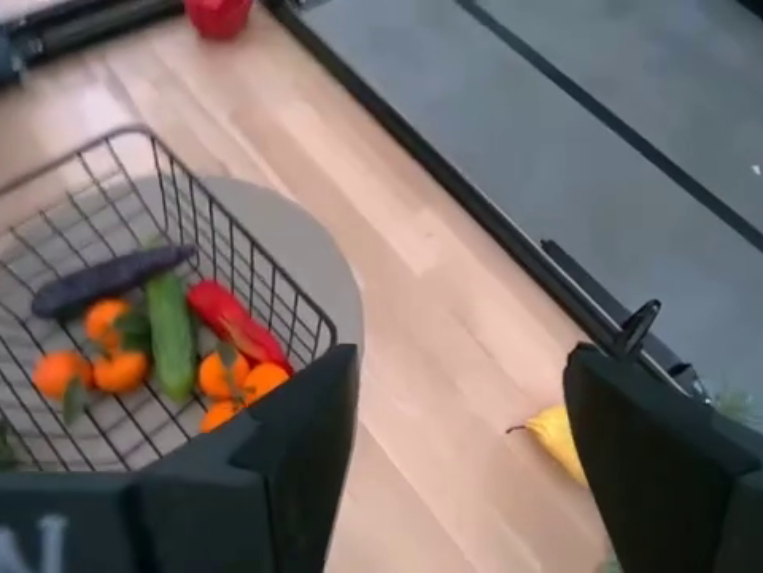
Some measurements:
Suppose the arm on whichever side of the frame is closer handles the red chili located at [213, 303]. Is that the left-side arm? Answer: yes
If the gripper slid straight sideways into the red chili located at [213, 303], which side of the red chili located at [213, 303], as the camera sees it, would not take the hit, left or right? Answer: left
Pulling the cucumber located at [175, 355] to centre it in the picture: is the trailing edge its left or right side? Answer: left
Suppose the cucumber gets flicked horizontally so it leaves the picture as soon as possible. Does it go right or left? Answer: left
